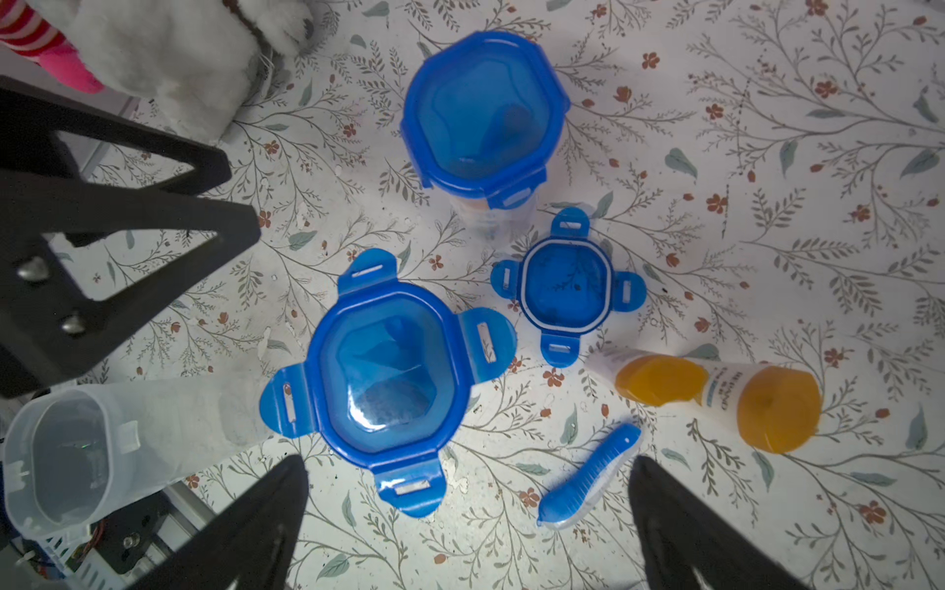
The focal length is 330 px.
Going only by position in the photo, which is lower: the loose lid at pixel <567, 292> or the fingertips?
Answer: the fingertips
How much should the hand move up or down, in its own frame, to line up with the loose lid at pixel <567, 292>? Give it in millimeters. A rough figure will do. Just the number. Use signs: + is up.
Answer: -48
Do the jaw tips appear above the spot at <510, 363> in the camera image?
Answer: no
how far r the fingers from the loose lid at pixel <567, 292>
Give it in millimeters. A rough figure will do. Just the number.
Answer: 226
